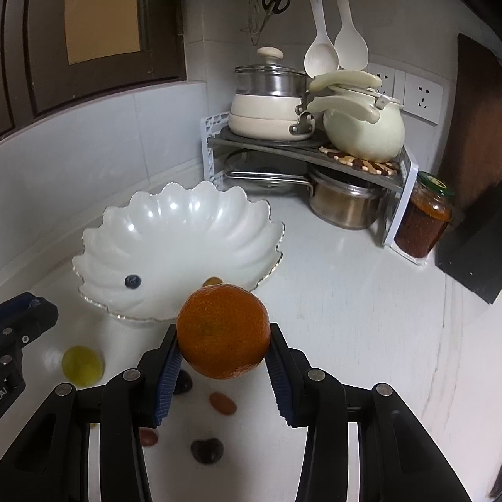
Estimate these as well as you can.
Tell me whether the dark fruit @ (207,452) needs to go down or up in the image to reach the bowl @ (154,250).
up

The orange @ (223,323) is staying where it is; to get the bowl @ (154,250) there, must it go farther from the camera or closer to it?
closer

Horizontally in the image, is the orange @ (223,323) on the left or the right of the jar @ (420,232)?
left

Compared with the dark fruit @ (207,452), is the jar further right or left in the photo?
right

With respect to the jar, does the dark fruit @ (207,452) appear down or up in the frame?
down

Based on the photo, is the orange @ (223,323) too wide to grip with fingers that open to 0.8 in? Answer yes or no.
Yes.

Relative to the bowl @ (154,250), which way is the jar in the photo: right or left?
right

